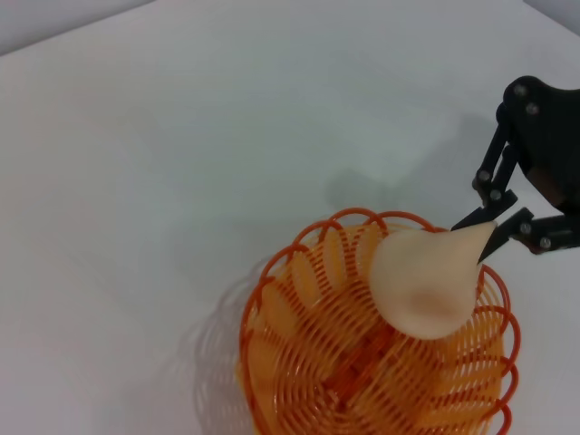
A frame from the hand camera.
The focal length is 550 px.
<question>Give me the range from the camera to the basket @ <299, 363>. Give it in cm. A rough figure will do. Spell it out.</question>
<answer>twenty-eight centimetres</answer>
<question>Okay, point <283, 149> versus point <497, 62>: which one's closer to the camera?</question>
<answer>point <283, 149></answer>
<question>Which has the larger depth value, point <295, 343> or point <153, 68>?</question>
<answer>point <153, 68></answer>
<question>Estimate the camera's range to point <307, 250>. Give it in cm. A rough figure will do. Spell it out.</question>
<answer>twenty-nine centimetres</answer>
